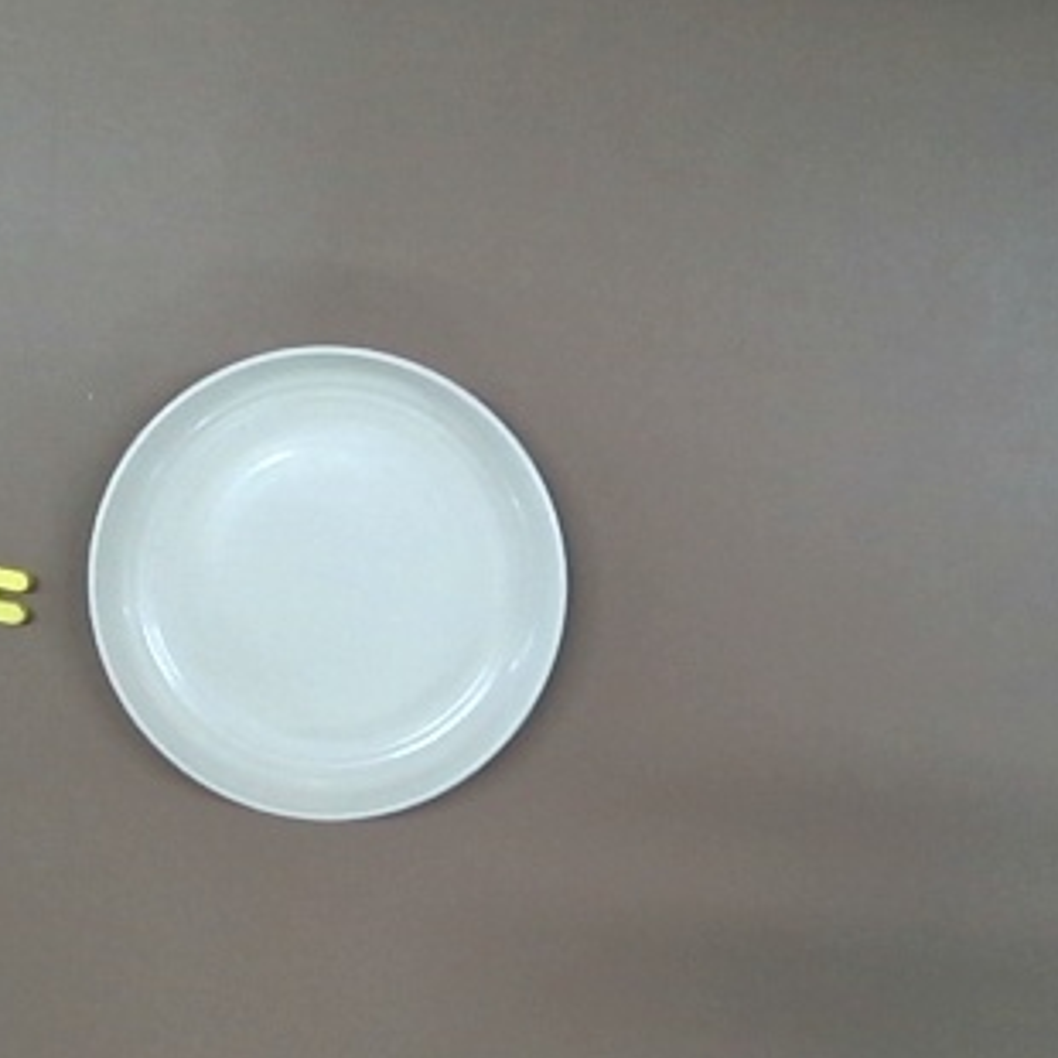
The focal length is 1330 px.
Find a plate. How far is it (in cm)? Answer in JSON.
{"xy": [329, 554], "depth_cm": 56.6}
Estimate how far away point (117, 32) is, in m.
0.534
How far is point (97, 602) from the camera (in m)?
0.548
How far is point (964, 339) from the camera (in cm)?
56.1
